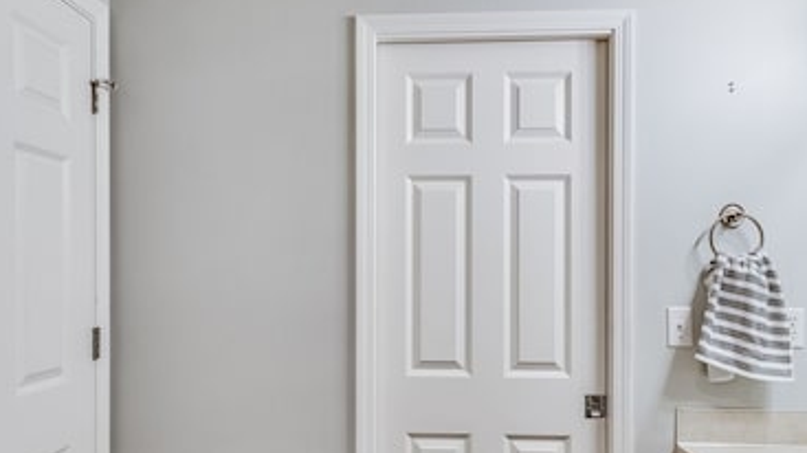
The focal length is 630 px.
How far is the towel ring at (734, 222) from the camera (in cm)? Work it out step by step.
Edge pixels: (707, 234), (765, 235)
Real span ≈ 16.5 cm
Span in pixels = √((765 − 707)² + (235 − 234)²) = 58 px
Distance = focal length × real span / span in pixels = 630 × 16.5 / 58 = 179.2 cm
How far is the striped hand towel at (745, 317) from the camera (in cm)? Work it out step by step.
Edge pixels: (747, 253), (747, 379)
Real span ≈ 33.6 cm
Span in pixels = 379 − 253 = 126 px
Distance = focal length × real span / span in pixels = 630 × 33.6 / 126 = 168.0 cm
